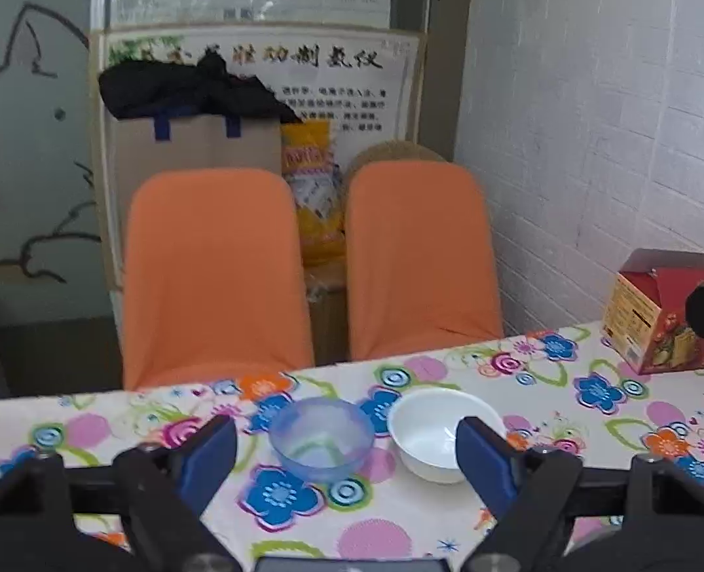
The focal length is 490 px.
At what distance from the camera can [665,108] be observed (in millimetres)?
744

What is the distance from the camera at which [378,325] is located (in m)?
1.066

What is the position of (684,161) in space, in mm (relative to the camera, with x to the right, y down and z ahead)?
(610, -236, 725)

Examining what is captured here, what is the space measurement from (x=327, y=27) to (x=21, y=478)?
1.400 metres

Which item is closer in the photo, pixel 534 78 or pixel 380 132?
pixel 534 78

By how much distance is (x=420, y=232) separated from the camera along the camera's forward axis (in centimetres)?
107.9

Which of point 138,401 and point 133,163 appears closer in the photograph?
point 138,401

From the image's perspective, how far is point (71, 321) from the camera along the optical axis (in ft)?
4.642

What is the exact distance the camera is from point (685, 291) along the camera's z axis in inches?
22.81

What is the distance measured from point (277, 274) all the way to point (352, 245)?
0.178 meters

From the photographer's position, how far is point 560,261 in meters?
1.102

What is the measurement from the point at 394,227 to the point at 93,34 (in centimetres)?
96.1

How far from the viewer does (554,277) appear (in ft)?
3.707

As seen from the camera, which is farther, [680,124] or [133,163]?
[133,163]

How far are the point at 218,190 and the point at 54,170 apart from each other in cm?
69.7

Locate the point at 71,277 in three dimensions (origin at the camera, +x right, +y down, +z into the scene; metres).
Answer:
(-0.889, -0.035, 1.364)

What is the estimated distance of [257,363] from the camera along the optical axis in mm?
973

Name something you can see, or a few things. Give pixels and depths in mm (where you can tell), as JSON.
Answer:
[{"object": "translucent blue bowl", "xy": [321, 439], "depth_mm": 494}, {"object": "table", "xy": [470, 533]}, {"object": "white bowl", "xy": [442, 434], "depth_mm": 506}, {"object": "red carton", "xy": [660, 322], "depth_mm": 577}]
